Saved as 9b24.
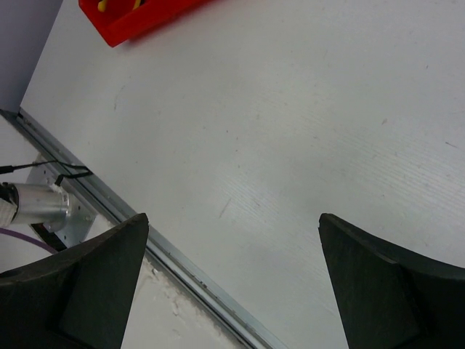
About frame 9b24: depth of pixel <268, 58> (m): 0.36
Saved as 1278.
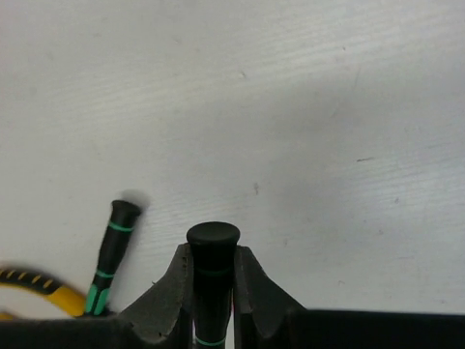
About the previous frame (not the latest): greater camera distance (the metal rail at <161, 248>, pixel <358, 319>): metal rail at <161, 248>
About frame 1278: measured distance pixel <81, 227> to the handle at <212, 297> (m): 0.14
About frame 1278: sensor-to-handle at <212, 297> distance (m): 0.14
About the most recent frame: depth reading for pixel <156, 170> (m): 0.23
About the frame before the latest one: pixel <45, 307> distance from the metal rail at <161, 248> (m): 0.35
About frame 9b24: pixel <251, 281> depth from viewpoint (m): 0.34
